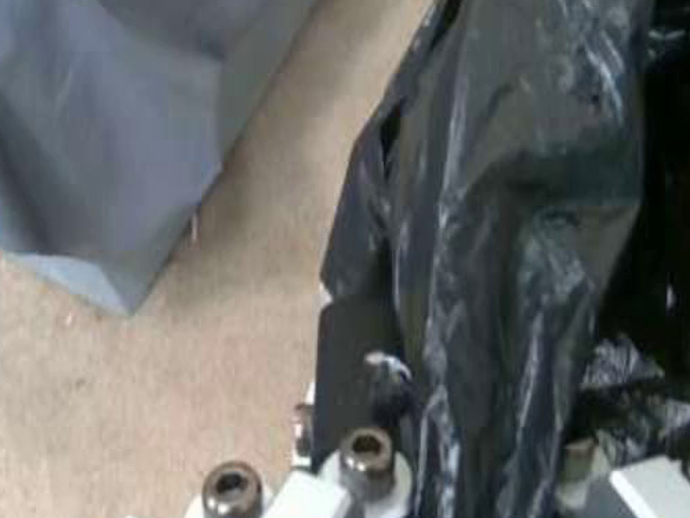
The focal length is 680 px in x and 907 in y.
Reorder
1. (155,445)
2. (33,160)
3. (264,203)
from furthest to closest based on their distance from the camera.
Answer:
(264,203) > (155,445) > (33,160)

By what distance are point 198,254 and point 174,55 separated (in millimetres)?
196

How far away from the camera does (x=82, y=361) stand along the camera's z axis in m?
0.557

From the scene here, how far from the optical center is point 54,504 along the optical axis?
50.0 cm

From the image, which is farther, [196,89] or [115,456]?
[115,456]

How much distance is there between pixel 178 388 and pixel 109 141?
184 millimetres

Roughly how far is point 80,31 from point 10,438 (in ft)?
0.954

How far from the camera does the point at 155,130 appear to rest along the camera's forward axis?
398mm

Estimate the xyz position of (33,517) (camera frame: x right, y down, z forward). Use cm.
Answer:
(-23.1, 14.4, 49.8)

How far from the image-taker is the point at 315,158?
615mm

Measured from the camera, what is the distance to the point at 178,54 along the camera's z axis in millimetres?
426

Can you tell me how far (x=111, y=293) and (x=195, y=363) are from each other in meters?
0.081

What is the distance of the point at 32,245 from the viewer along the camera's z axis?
0.405 m

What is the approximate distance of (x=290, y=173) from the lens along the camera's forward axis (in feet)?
2.008

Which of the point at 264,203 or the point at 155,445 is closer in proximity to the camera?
the point at 155,445

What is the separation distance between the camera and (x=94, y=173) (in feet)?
1.331

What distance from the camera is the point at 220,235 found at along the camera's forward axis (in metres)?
0.594

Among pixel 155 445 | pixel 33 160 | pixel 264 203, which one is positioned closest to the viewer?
pixel 33 160

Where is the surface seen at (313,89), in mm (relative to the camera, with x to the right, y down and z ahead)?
(-30, -122, 656)

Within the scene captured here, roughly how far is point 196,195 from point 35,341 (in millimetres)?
260

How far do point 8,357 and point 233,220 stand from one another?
210 millimetres

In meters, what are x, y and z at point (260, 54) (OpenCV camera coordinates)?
(-0.074, -0.134, 0.600)
